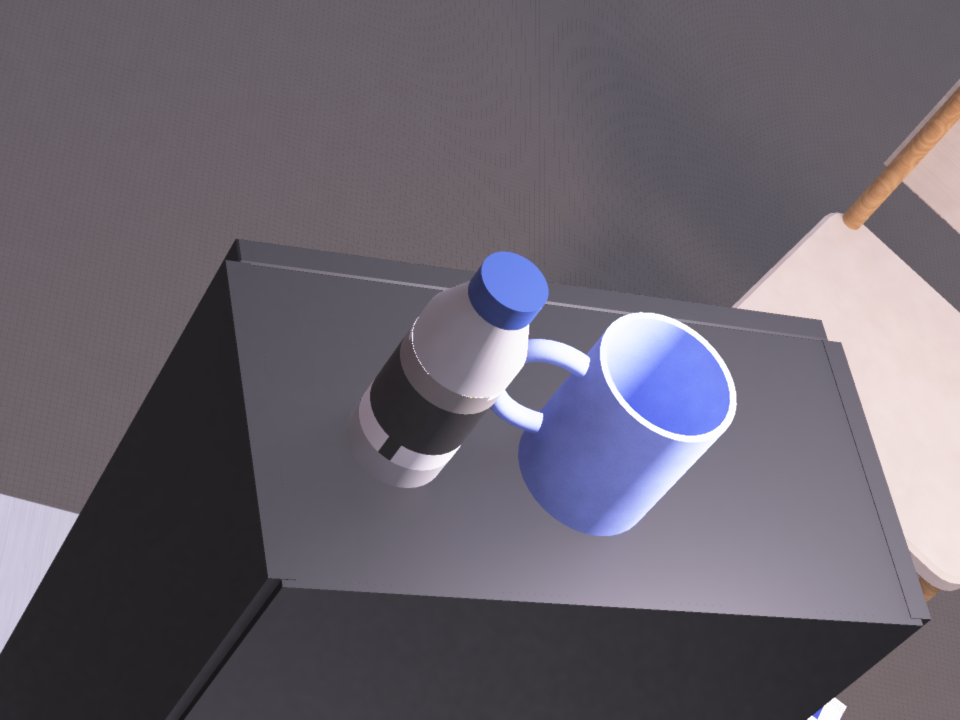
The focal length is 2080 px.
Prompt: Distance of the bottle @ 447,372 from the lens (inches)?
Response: Estimated at 33.5 in.

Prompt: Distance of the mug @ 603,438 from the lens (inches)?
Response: Estimated at 35.3 in.

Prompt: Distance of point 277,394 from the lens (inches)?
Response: Estimated at 35.9 in.

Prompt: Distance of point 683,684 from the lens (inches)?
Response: Estimated at 39.8 in.

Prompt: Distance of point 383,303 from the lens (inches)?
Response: Estimated at 38.1 in.

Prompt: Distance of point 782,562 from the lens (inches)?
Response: Estimated at 38.8 in.

